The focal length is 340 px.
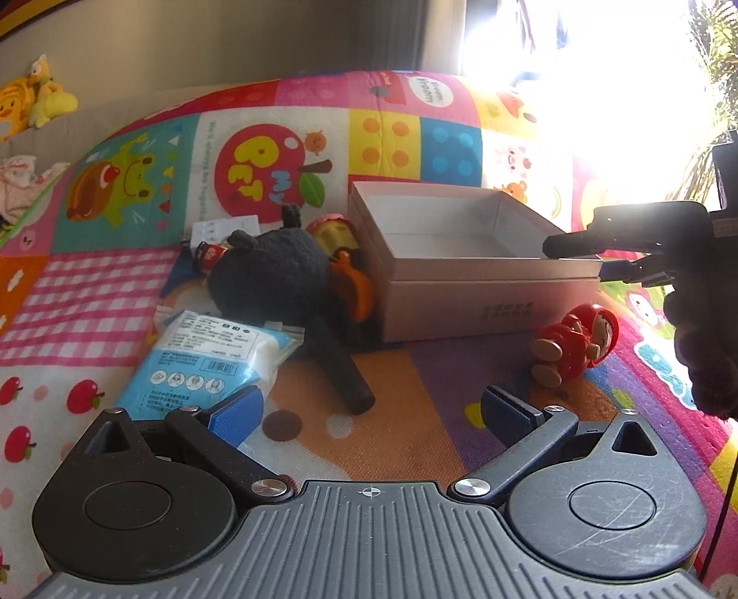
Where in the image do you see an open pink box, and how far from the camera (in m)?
[461, 295], 0.245 m

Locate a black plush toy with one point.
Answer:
(277, 277)

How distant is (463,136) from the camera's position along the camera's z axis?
44.8 cm

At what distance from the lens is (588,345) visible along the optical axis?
21.2 cm

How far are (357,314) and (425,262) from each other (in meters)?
0.062

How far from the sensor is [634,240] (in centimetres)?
16.7

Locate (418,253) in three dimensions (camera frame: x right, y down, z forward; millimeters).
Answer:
(53, -58, 380)

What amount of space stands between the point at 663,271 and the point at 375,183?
31.2 centimetres

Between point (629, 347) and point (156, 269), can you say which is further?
point (156, 269)

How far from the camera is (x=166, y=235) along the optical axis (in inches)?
13.62

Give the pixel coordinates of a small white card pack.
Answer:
(226,231)

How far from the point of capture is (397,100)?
428 mm

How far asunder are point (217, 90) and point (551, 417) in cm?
110.7

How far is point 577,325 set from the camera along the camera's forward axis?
0.226 m

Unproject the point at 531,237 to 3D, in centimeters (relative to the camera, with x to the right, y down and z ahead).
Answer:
(18.4, -7.7, 35.9)

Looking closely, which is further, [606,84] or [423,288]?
[606,84]

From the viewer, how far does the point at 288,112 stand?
15.34 inches

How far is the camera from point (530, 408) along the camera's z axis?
0.338ft

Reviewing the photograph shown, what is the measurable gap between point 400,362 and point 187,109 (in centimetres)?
43.8

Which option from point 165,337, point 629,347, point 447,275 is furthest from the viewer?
point 629,347
